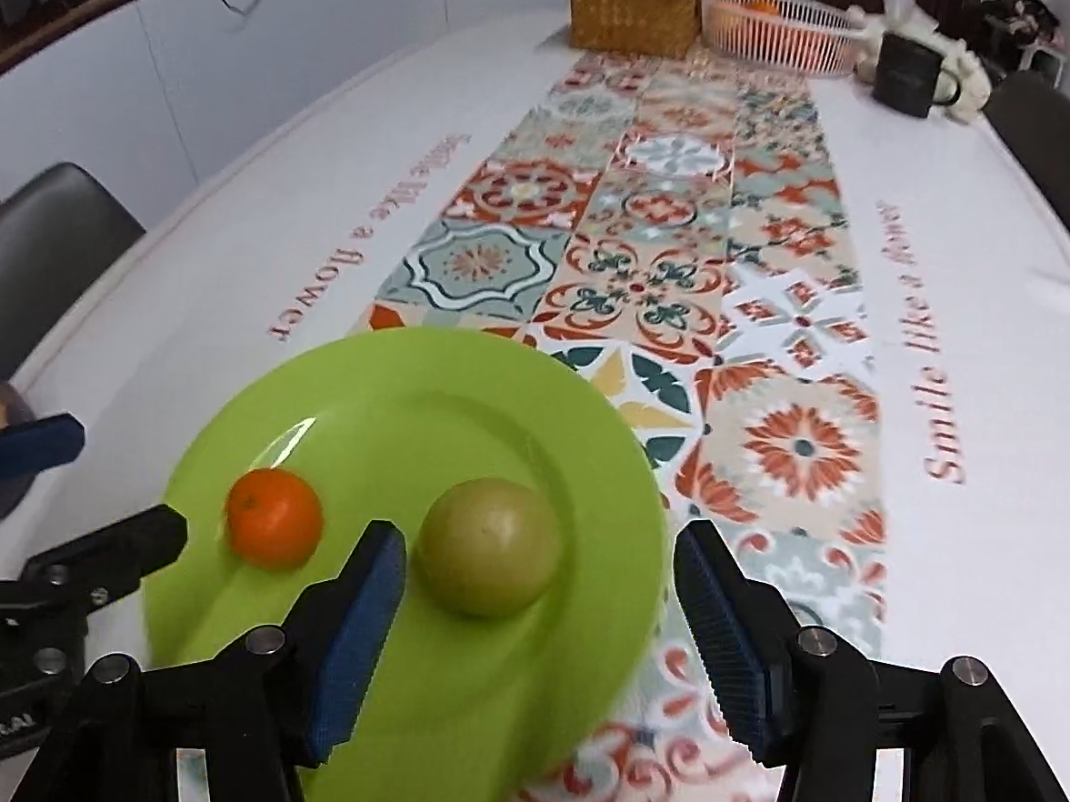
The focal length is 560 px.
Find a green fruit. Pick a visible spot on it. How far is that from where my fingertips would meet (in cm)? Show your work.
Where the fingertips would meet: at (544, 535), depth: about 12.9 cm
Green fruit: at (488, 548), depth: about 17.5 cm
Ahead = object depth - fingertip depth = 17.5 - 12.9 = 4.6 cm
Right of the fingertips: about -1.8 cm
Down from the fingertips: about 1.8 cm
Total distance = sqrt(ahead^2 + right^2 + down^2) = sqrt(4.6^2 + (-1.8)^2 + 1.8^2) = 5.3 cm
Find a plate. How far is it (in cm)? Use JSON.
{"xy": [387, 416], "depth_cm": 25.6}
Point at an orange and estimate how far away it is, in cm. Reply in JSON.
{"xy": [271, 511], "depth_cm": 19.4}
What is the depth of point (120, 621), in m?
0.191
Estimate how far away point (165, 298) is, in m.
0.351
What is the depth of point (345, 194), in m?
0.420
